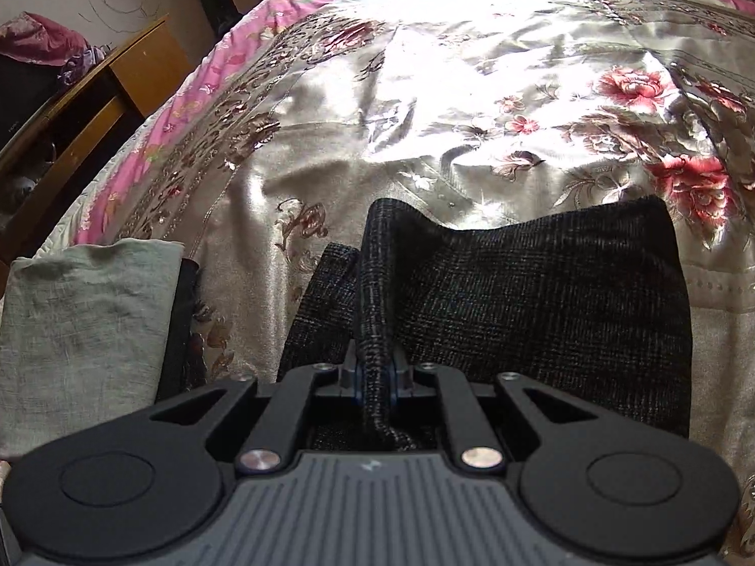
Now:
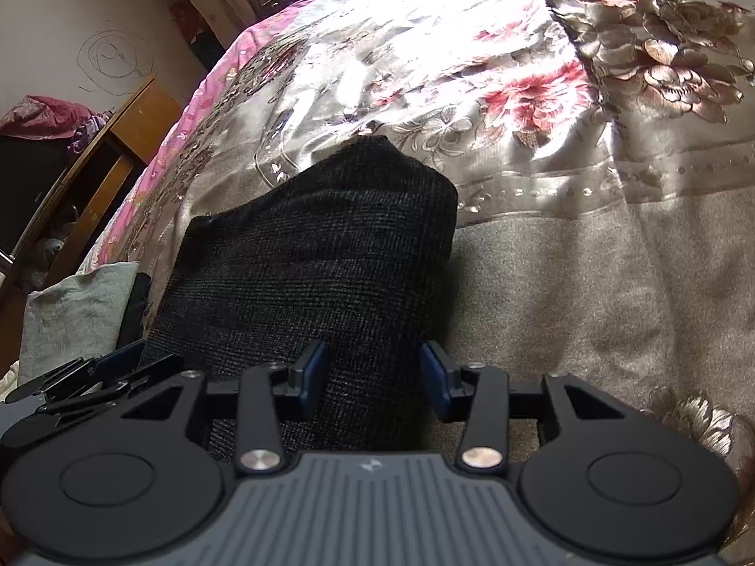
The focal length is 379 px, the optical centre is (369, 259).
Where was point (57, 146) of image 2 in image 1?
[44, 73]
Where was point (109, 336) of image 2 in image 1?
[155, 350]
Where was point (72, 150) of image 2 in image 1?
[62, 80]
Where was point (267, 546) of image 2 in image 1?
on the gripper
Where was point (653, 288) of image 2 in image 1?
out of view
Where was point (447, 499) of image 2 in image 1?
on the gripper
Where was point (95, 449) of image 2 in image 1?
on the gripper
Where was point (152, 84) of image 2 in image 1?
[162, 26]
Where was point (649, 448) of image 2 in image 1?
on the gripper
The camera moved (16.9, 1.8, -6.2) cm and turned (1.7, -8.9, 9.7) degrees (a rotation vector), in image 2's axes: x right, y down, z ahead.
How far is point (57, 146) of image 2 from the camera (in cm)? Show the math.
In image 1: (44, 73)
Lens distortion: too large to triangulate
Depth ~ 112.2 cm
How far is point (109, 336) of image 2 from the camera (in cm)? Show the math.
In image 1: (155, 350)
Lens distortion: too large to triangulate
Depth ~ 33.3 cm
